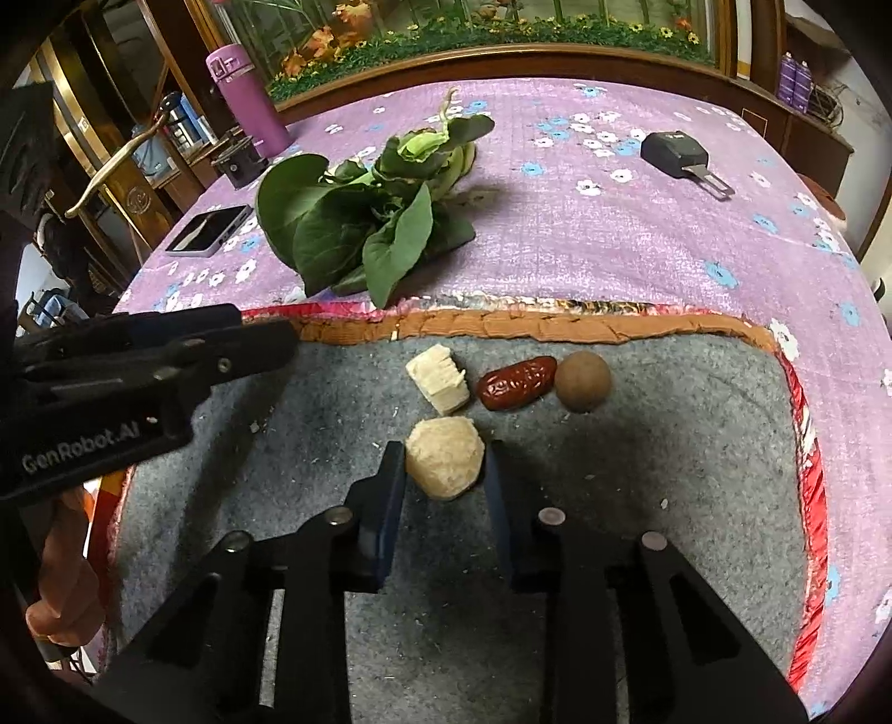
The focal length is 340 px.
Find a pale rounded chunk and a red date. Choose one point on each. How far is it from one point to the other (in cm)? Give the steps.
Pale rounded chunk: at (444, 448), depth ≈ 11.3 cm
Red date: at (506, 388), depth ≈ 12.3 cm
Offset in the image plane ≈ 3.0 cm
Depth offset = 12.3 - 11.3 = 1.0 cm
Straight-line distance = √(offset in the image plane² + depth offset²) = √(3.0² + 1.0²) = 3.2 cm
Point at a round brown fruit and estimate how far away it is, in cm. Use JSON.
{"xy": [583, 383], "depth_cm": 11.2}
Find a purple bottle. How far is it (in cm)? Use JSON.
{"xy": [246, 109], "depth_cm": 34.4}
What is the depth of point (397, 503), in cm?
9.4
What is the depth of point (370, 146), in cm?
32.3
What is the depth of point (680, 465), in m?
0.103
